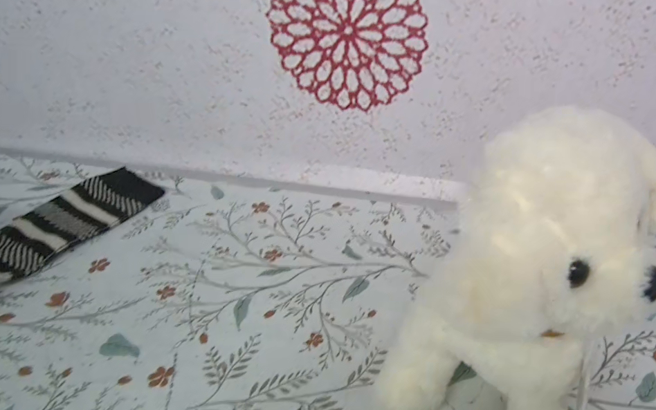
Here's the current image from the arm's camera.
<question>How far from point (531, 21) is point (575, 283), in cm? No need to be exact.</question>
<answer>It comes to 33 centimetres.</answer>
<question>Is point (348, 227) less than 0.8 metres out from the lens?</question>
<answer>yes</answer>
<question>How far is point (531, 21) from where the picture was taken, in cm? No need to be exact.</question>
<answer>Close to 43 centimetres.</answer>
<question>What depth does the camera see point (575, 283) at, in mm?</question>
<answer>Depth: 198 millimetres.</answer>
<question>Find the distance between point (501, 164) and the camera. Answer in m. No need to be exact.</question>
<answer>0.20 metres or so.</answer>
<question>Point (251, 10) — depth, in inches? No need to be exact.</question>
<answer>I'd estimate 20 inches.</answer>
